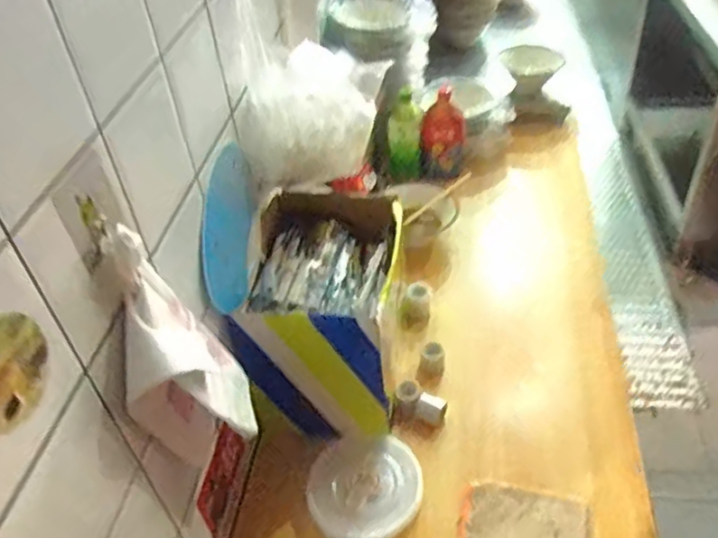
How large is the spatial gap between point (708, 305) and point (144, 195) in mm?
2138

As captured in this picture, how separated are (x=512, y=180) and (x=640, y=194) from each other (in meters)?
1.287

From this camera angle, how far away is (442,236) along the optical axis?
1.356m

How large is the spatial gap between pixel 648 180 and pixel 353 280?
200.1 cm

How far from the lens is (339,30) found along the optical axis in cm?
148.3

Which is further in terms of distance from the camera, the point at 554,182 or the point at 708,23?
the point at 708,23

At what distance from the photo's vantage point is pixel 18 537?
0.503m

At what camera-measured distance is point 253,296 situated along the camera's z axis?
3.133 ft

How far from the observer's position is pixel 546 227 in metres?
1.406

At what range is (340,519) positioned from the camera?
934 mm

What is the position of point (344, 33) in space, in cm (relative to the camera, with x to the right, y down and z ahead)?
(-3.2, -54.1, 149.9)

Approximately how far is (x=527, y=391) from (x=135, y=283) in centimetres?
70.5

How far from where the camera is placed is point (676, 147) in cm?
257.1

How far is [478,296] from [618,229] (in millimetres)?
1455

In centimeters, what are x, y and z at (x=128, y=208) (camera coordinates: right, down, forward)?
(-22.3, -5.9, 64.7)

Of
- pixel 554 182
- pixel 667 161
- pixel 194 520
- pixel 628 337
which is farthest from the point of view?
pixel 667 161

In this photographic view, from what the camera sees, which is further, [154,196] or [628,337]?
[628,337]

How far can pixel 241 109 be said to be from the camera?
926mm

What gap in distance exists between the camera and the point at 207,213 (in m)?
0.821

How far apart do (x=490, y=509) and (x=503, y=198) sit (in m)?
0.764

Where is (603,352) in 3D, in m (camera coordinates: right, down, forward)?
(0.432, 0.147, 1.120)

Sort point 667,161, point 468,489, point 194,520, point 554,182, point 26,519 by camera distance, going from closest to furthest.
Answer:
point 26,519 → point 194,520 → point 468,489 → point 554,182 → point 667,161

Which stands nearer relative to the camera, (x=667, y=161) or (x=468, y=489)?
(x=468, y=489)
